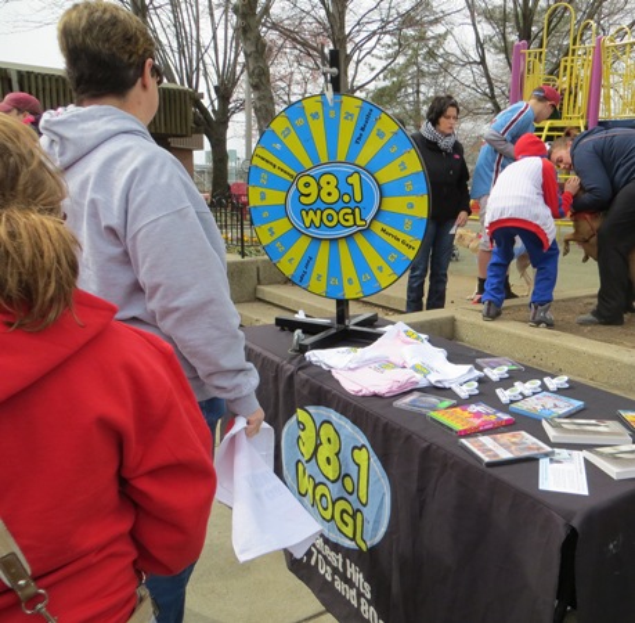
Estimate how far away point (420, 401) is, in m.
1.976
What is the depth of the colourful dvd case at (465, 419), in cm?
181.5
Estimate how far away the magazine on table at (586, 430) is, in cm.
167.3
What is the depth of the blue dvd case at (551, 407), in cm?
189.6
